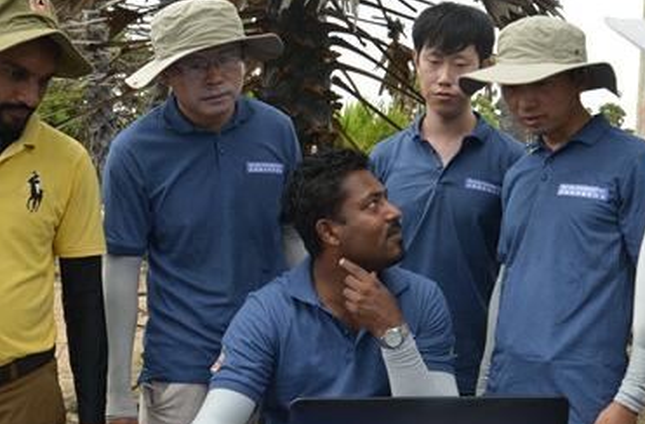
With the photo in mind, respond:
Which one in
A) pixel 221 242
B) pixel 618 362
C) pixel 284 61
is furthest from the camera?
pixel 284 61

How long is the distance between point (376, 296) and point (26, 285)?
0.87 meters

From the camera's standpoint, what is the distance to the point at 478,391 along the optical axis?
2408 millimetres

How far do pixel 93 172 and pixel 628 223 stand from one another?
1.36 metres

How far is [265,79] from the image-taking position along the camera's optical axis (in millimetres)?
4957

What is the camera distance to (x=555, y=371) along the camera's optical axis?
215 centimetres

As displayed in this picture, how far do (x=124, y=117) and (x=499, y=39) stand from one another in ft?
24.1

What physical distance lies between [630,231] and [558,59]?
0.47 metres

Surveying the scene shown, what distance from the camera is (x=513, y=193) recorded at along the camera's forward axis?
233 centimetres

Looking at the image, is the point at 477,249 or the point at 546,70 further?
the point at 477,249

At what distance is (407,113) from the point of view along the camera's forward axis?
608cm

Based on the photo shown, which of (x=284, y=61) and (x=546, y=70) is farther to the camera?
(x=284, y=61)

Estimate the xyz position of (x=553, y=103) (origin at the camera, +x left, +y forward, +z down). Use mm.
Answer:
(-576, 2250, -271)

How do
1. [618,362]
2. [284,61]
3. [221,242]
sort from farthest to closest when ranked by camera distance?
[284,61], [221,242], [618,362]

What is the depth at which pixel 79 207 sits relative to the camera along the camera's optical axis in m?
2.38

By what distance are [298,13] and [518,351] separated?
3.05m

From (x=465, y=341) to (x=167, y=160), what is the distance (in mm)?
984

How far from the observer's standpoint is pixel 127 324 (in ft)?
8.55

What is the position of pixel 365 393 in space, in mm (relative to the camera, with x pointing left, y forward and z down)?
(-99, 2066, 408)

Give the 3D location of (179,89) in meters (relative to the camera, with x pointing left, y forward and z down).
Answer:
(0.40, 2.60, -0.34)

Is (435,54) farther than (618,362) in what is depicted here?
Yes

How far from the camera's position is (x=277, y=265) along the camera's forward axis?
266cm

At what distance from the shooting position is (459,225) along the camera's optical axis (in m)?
2.56
